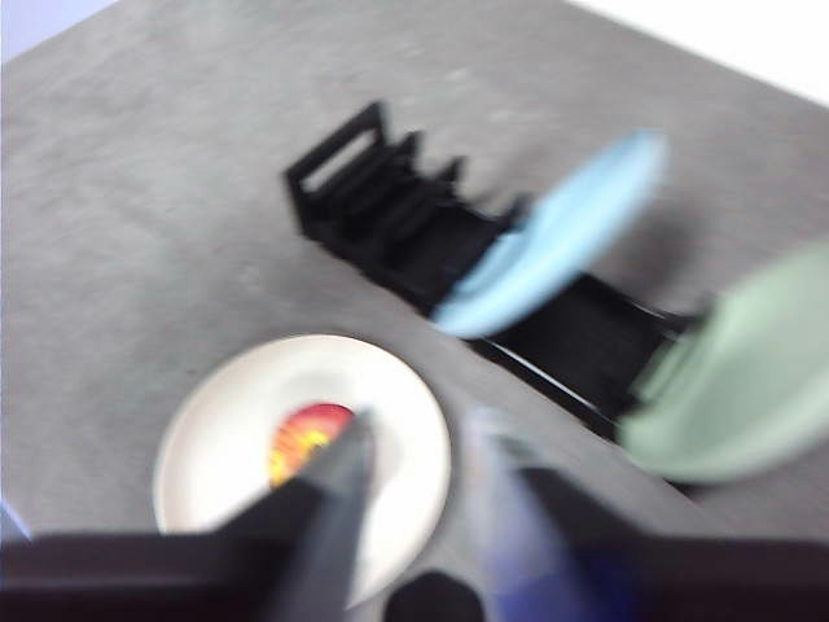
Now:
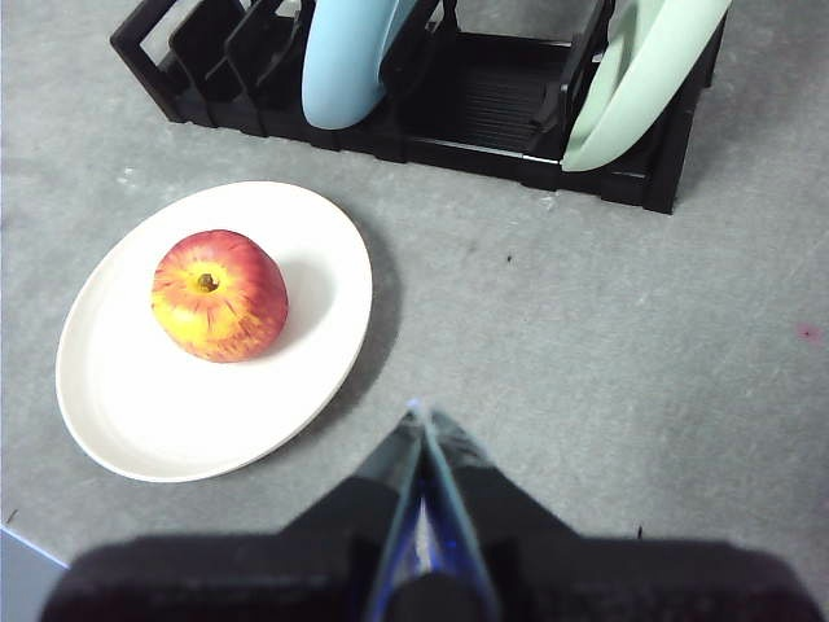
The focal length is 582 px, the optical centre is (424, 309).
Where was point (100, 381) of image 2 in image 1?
[192, 483]
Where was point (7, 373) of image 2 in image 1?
[102, 433]
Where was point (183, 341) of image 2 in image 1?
hidden
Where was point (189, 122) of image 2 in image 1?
[316, 243]
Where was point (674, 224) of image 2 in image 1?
[696, 515]
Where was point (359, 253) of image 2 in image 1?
[439, 448]
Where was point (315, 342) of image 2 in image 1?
[380, 511]
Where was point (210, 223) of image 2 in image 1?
[317, 361]
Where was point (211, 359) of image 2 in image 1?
hidden
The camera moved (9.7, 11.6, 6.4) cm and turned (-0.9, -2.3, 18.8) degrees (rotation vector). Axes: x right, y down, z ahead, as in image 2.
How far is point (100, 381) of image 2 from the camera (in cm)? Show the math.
In image 1: (192, 483)
Lens distortion: small
Without the rotation = (192, 483) rotated by (0.9, 2.3, -18.8) degrees = (285, 531)
Parallax in x = 285 − 100 = 185 px
Pixels from centre = 285 − 424 = -139 px
Depth = (focal length × move right − pixels from centre × move ahead) ÷ parallax = (582 × 9.7 − (-139) × 6.4) ÷ 185 = (5645.4 − (-889.6)) ÷ 185 = 6535 ÷ 185 = 35.3 cm
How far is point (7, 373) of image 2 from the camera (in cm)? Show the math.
In image 1: (102, 433)
Lens distortion: small
Without the rotation = (102, 433) rotated by (0.9, 2.3, -18.8) degrees = (187, 512)
Parallax in x = 187 − 7 = 180 px
Pixels from centre = 187 − 424 = -237 px
Depth = (focal length × move right − pixels from centre × move ahead) ÷ parallax = (582 × 9.7 − (-237) × 6.4) ÷ 180 = (5645.4 − (-1516.8)) ÷ 180 = 7162.2 ÷ 180 = 39.8 cm
